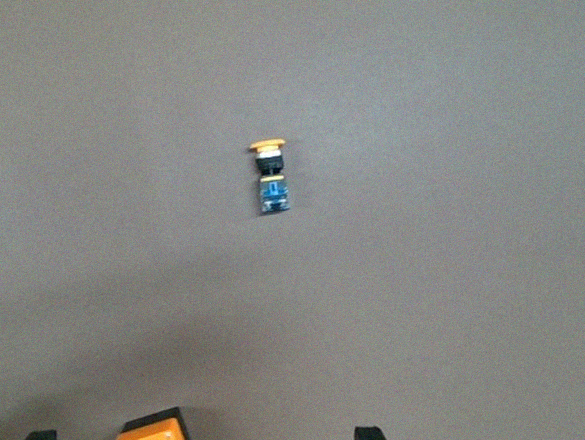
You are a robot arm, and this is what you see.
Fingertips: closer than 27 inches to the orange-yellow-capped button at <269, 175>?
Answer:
yes
